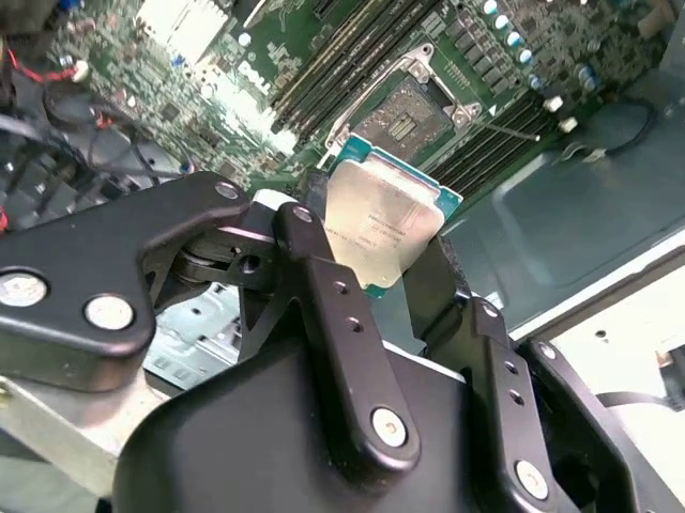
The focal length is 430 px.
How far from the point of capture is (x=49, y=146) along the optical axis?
274 millimetres

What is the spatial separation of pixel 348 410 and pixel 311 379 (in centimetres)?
1.2

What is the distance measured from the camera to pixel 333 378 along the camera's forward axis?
66 mm

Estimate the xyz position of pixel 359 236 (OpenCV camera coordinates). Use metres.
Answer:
(0.006, -0.006, 0.151)

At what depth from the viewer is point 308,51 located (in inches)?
11.43

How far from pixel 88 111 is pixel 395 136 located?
0.228 m

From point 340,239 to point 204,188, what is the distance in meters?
0.061

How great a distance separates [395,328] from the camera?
33.0cm

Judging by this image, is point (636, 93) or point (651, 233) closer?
point (651, 233)

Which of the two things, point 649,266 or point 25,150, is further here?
point 25,150

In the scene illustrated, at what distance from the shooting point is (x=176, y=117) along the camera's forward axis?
317 mm

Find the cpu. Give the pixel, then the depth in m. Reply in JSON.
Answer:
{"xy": [385, 219], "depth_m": 0.147}

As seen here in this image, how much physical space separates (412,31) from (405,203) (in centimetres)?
19.1

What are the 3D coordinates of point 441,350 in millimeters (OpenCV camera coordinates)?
(28, 27, 118)

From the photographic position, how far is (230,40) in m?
0.287

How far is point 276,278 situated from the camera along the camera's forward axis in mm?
108

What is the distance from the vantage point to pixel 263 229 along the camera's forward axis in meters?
0.107

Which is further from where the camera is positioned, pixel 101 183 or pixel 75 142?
pixel 75 142
